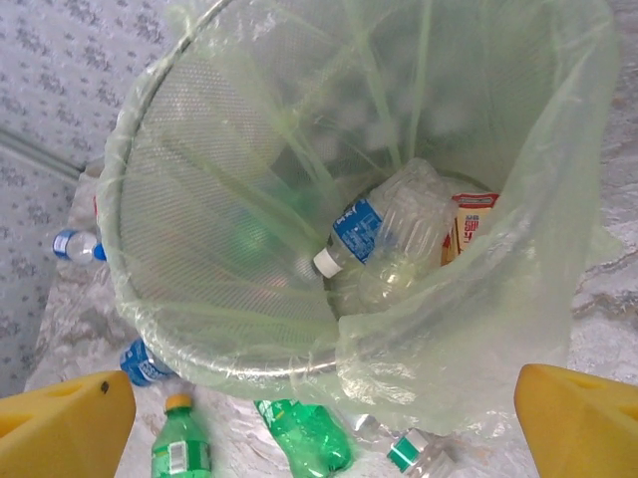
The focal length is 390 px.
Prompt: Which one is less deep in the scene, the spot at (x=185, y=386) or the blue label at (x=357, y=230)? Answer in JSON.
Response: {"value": "blue label at (x=357, y=230)"}

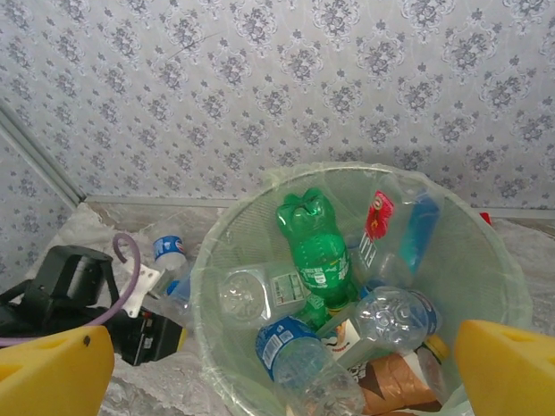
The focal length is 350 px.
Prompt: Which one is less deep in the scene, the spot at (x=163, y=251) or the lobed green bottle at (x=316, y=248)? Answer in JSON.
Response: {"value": "lobed green bottle at (x=316, y=248)"}

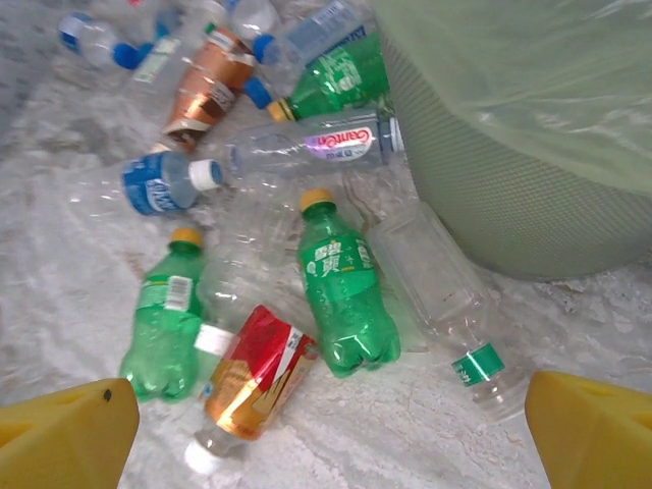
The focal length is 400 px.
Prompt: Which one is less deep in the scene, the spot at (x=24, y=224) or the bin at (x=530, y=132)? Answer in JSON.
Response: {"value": "bin at (x=530, y=132)"}

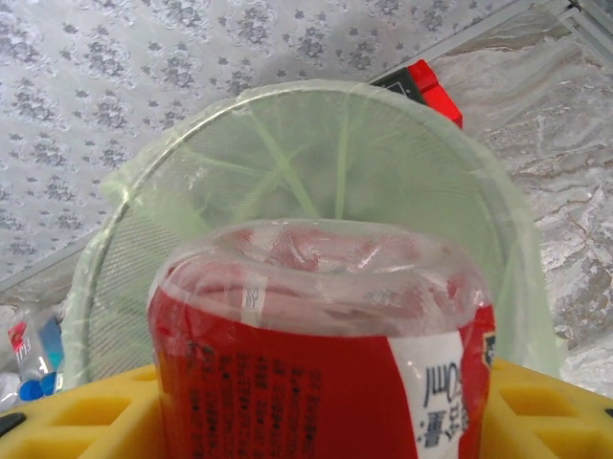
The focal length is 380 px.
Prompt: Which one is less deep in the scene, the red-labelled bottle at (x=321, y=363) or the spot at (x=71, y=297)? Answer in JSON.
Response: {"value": "red-labelled bottle at (x=321, y=363)"}

